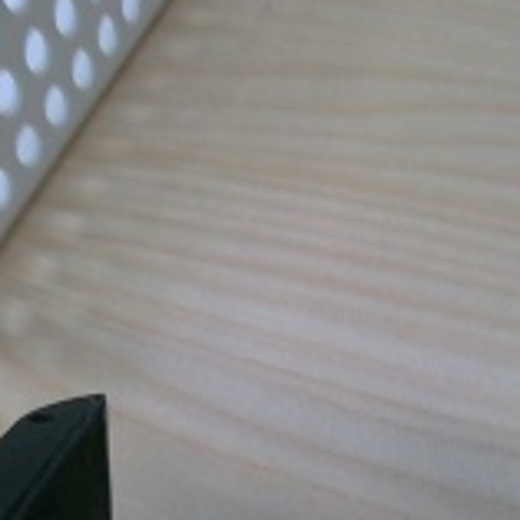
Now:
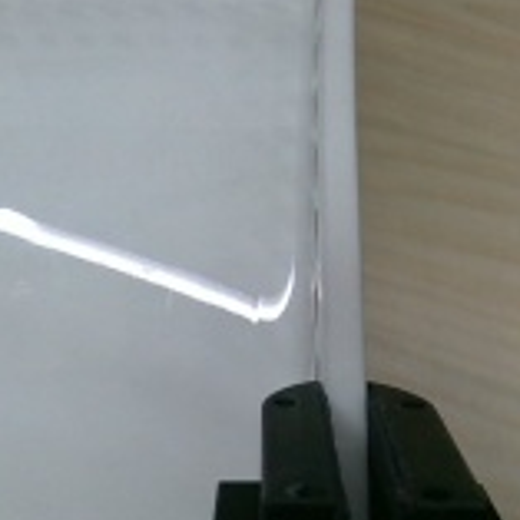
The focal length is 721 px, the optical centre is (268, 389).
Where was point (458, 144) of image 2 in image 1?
out of view
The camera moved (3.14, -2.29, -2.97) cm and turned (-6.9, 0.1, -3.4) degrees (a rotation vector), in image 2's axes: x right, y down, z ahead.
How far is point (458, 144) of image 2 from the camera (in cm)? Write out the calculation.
Match in image 1: out of view, so can't triangulate
Estimated depth ≈ 20.6 cm
